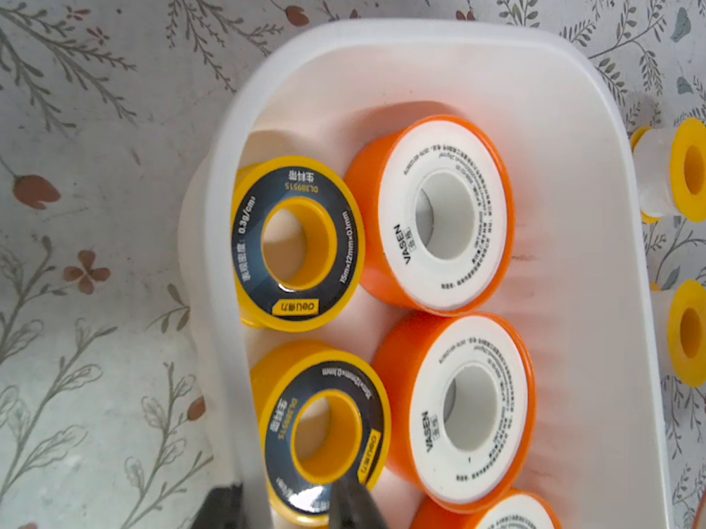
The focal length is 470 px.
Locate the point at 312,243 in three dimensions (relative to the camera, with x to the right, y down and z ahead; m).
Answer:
(-0.015, -0.007, 0.158)

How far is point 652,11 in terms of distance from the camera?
325 mm

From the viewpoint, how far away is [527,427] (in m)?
0.21

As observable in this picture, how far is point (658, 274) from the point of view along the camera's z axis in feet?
1.09

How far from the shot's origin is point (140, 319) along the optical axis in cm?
14.7

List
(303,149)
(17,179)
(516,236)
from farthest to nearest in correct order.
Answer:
(516,236) → (303,149) → (17,179)

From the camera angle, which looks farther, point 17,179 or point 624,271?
point 624,271

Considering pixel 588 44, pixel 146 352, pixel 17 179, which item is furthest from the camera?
pixel 588 44

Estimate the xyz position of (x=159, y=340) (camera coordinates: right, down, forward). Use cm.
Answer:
(-6.4, 2.3, 15.0)

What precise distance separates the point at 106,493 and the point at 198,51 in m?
0.14

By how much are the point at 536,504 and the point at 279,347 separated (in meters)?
0.13

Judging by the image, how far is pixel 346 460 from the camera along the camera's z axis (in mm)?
162

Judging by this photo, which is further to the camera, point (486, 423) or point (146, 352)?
point (486, 423)

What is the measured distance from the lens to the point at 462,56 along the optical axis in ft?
0.50

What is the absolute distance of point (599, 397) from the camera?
20.1cm

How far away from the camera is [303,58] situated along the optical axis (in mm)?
113

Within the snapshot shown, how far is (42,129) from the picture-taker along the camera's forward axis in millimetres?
128

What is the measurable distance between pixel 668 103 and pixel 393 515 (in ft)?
1.02

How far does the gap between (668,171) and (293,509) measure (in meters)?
0.28

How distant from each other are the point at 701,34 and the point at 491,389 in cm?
32.9

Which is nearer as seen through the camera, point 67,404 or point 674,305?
point 67,404

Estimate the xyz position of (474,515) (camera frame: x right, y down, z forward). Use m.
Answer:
(0.045, 0.090, 0.192)
